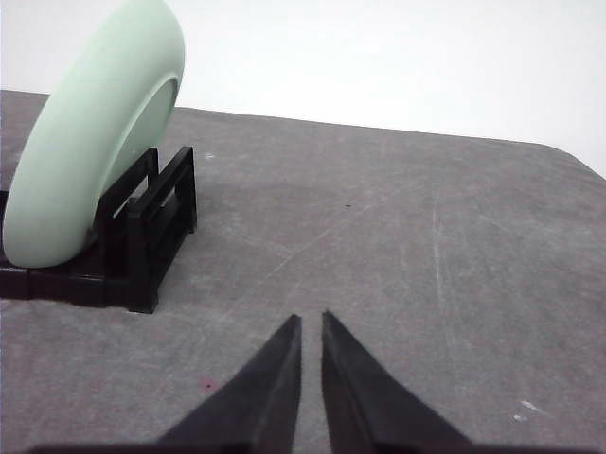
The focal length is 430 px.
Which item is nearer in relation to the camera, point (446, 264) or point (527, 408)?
point (527, 408)

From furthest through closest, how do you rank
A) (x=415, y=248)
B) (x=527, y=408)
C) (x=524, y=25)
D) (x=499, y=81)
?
1. (x=499, y=81)
2. (x=524, y=25)
3. (x=415, y=248)
4. (x=527, y=408)

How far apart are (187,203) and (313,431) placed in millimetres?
217

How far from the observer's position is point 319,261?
0.37 m

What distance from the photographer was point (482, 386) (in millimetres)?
269

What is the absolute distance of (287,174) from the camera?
51.5 cm

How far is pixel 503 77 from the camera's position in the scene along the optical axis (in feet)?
2.15

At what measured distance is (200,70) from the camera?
0.67 meters

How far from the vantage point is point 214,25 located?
0.63 m

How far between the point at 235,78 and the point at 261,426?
0.67 metres

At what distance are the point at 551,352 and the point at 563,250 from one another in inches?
6.33

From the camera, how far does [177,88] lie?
32.2 centimetres

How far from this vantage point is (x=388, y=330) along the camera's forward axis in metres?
0.30

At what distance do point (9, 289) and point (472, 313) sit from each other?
0.33 meters

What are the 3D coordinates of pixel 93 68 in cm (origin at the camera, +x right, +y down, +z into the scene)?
(-10.7, -7.7, 21.1)

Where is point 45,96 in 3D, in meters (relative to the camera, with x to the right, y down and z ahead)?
(-0.413, -0.201, 0.670)

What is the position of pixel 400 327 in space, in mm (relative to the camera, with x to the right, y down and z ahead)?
(63, 73, 306)

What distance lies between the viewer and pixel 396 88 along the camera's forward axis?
2.196 ft

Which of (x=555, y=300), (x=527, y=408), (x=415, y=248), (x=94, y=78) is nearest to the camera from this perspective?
(x=94, y=78)

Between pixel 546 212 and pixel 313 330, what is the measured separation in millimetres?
345

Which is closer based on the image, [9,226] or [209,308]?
[9,226]

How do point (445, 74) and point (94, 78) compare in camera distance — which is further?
point (445, 74)

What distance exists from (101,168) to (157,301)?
0.11 m
